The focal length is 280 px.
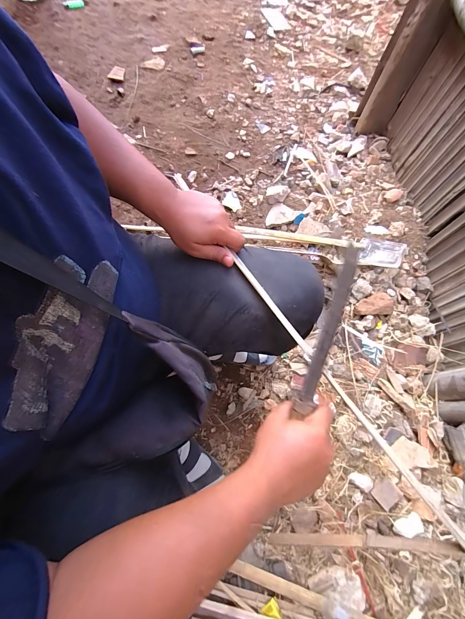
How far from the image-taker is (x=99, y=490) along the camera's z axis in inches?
13.49

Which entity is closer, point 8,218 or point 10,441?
point 8,218

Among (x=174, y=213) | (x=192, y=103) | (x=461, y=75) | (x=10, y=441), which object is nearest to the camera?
(x=10, y=441)

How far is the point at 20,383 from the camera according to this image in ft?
0.748

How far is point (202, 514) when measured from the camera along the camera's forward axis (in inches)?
10.62

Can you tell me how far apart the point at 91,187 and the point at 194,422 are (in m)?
0.279

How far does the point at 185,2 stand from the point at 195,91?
1.982 ft

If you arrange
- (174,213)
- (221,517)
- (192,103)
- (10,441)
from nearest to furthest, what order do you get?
(10,441) < (221,517) < (174,213) < (192,103)

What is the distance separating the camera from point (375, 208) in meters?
0.899

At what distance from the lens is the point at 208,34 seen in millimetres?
1253

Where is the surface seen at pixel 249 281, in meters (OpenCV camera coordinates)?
(0.026, -0.041, 0.418)

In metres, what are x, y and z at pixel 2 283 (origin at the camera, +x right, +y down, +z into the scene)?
(-0.159, -0.018, 0.195)

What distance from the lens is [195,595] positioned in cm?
24.0

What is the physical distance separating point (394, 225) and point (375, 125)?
451 mm

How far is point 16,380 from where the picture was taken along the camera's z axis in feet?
0.739

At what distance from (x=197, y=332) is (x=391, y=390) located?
0.573m

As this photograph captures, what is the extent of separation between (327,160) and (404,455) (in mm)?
968

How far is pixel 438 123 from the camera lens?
2.642 ft

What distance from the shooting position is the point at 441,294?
0.794 m

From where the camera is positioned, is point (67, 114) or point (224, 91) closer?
point (67, 114)

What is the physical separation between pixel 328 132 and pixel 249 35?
0.639m

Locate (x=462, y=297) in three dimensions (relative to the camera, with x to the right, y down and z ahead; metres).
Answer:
(0.615, -0.032, 0.738)

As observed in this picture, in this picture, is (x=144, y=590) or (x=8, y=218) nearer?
(x=8, y=218)
